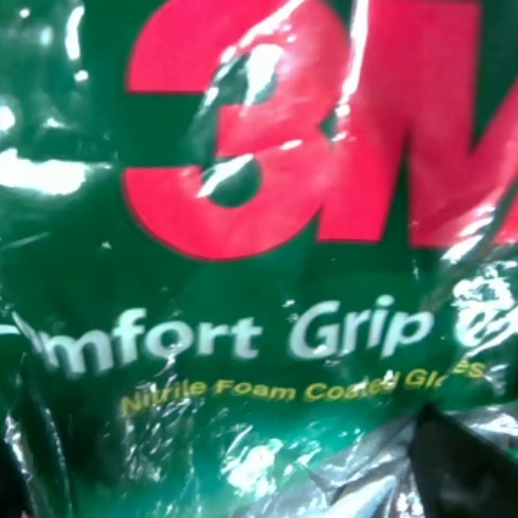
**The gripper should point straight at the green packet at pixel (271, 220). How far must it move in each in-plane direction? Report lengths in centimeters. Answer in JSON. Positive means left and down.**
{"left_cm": -0.8, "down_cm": -4.7}

